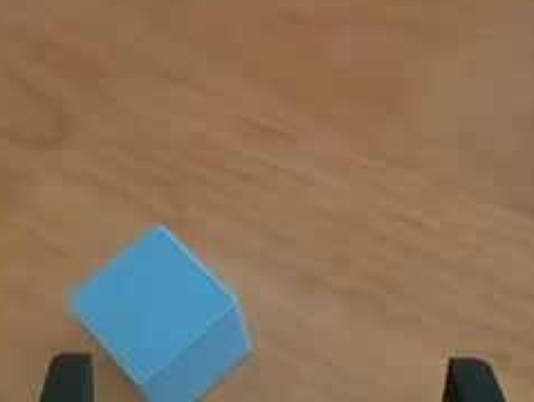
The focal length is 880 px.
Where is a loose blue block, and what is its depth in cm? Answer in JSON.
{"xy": [160, 322], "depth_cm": 20.6}
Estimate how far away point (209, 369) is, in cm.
21.8
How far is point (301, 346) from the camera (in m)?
0.229
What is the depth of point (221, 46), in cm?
29.5
